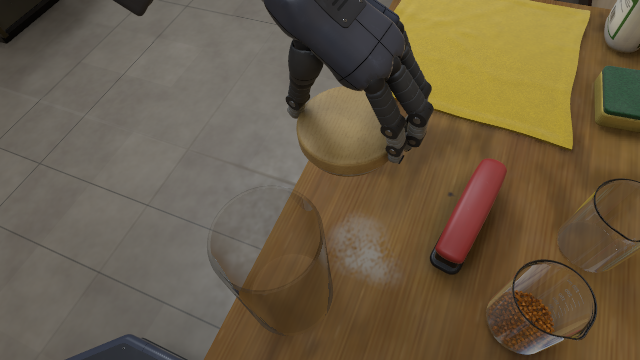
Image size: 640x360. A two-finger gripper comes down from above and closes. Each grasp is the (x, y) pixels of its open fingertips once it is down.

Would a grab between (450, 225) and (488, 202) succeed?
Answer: No

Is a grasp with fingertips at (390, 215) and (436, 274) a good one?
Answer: No

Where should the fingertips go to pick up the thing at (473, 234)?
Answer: [[447, 203], [493, 225]]

